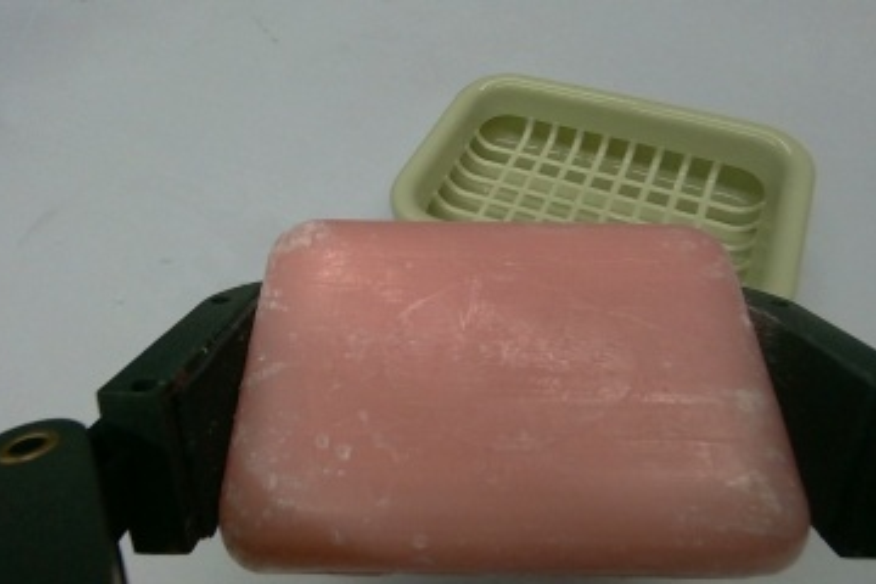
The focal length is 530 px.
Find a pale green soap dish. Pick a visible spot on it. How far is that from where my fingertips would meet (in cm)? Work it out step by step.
Where the fingertips would meet: pixel (488, 322), depth ≈ 11.2 cm
Pale green soap dish: pixel (543, 152), depth ≈ 19.9 cm
Forward = object depth - fingertip depth = 19.9 - 11.2 = 8.7 cm
Right of the fingertips ≈ 2.8 cm
Down from the fingertips ≈ -5.9 cm
Straight-line distance = sqrt(forward^2 + right^2 + down^2) = sqrt(8.7^2 + 2.8^2 + (-5.9)^2) = 10.9 cm
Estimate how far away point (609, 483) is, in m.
0.06
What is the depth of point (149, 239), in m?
0.22
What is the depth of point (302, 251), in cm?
8.1
